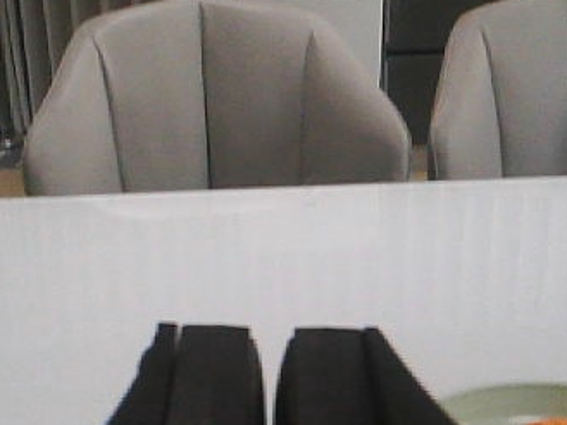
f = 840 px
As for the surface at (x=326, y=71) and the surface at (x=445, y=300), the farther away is the surface at (x=326, y=71).
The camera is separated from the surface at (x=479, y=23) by 1199 mm.
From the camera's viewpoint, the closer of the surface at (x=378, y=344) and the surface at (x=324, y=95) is the surface at (x=378, y=344).
